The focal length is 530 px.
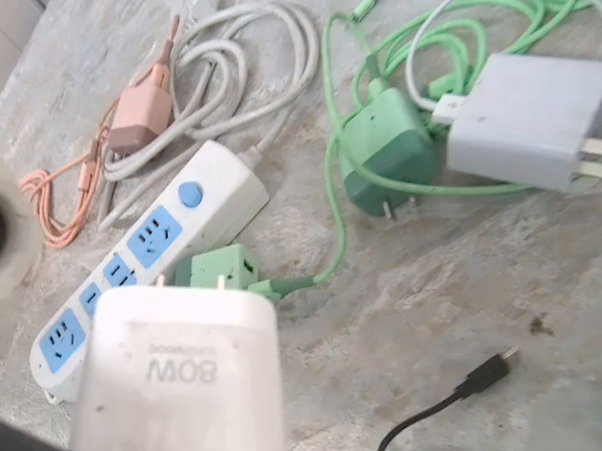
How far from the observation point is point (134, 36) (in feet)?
1.788

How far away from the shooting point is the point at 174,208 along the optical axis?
351 mm

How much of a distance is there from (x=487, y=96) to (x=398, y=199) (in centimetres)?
5.9

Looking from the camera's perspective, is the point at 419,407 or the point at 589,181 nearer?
the point at 419,407

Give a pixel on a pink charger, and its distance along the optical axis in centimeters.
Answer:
[138, 117], 41.4 centimeters

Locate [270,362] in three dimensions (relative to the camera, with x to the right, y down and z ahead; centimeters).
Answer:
(-0.5, 2.1, 8.7)

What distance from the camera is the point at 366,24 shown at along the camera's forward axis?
16.16 inches

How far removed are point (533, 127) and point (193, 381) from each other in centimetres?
23.0

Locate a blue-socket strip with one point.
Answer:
(145,250)

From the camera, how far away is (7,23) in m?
0.694

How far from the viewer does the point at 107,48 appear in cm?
55.8

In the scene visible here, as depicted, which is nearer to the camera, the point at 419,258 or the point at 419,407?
the point at 419,407

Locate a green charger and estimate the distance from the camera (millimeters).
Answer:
(389, 150), 300 millimeters

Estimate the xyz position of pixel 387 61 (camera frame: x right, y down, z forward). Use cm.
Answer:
(4.8, -9.1, 37.7)

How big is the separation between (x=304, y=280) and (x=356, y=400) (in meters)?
0.066

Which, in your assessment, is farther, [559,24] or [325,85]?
[325,85]

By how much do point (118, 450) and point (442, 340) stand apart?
0.729ft

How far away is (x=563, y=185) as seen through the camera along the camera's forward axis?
0.918 ft

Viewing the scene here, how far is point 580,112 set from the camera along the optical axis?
0.269 meters

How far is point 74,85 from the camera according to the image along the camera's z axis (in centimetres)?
55.5
